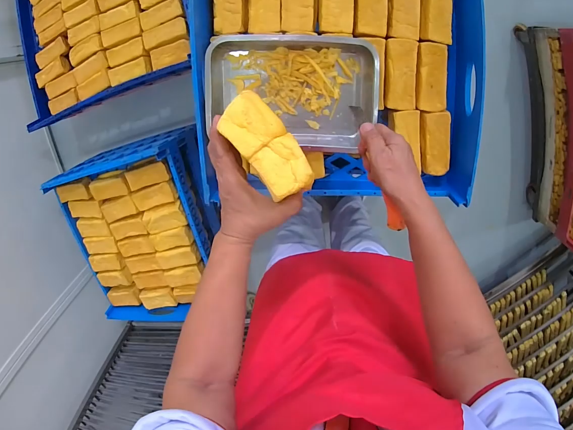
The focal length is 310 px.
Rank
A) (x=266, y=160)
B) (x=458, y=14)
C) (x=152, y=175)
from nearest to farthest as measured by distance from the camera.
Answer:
(x=266, y=160) → (x=458, y=14) → (x=152, y=175)

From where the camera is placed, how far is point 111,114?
0.949m

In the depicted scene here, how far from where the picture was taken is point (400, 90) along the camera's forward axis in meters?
0.538

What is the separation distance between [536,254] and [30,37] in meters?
2.265

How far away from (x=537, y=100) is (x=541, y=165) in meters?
0.247

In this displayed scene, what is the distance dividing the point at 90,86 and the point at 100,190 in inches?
12.57

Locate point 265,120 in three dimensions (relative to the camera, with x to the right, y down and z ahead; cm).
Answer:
(-2.2, -10.1, 32.0)

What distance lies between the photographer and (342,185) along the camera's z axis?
0.659m

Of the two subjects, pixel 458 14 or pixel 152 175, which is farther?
pixel 152 175

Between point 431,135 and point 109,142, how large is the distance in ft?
3.542

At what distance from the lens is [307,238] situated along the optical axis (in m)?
0.841

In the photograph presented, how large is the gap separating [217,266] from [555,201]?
47.54 inches

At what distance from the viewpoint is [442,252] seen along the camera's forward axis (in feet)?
1.076

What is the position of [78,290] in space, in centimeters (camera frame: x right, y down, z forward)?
(-82.1, 31.8, 101.8)

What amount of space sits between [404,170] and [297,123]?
275 millimetres

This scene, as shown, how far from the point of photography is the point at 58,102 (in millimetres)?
741

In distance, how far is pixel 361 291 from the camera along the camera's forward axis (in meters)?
0.554

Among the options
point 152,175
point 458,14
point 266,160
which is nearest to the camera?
point 266,160

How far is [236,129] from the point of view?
0.322 m

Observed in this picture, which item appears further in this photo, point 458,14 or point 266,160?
point 458,14

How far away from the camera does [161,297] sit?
0.962m

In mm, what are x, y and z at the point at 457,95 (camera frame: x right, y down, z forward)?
(371, -248, 555)

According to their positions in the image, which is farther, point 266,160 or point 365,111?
point 365,111
